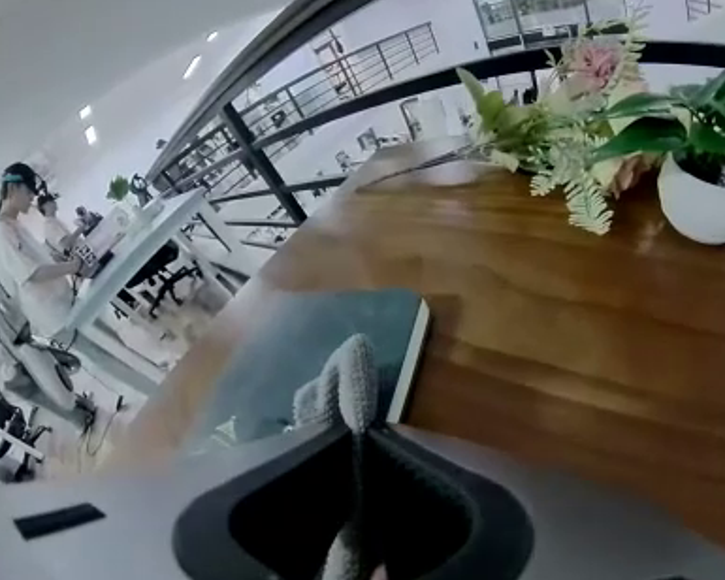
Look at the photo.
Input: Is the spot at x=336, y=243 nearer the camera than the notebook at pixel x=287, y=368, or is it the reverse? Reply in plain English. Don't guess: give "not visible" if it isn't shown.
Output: Of the spot at x=336, y=243 and the notebook at pixel x=287, y=368, the camera is closer to the notebook at pixel x=287, y=368.
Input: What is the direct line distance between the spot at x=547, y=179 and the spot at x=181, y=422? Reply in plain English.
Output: The estimated distance from the spot at x=181, y=422 to the spot at x=547, y=179 is 33.6 cm.
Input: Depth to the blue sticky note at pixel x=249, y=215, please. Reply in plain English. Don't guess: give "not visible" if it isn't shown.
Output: not visible
